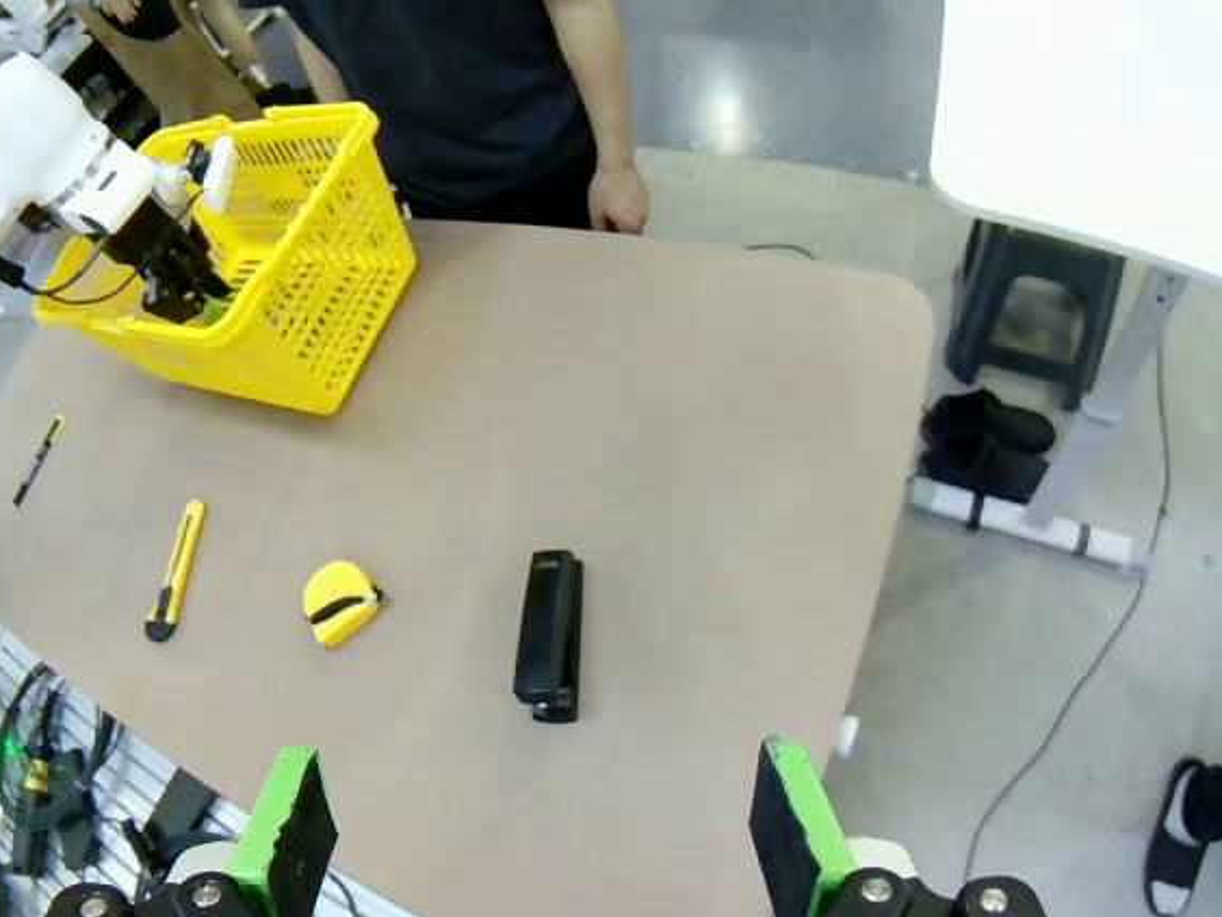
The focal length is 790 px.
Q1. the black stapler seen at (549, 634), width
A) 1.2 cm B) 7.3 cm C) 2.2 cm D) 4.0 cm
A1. D

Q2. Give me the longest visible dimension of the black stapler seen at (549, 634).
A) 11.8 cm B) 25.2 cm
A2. A

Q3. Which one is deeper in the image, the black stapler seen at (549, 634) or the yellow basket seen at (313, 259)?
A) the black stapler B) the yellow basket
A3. B

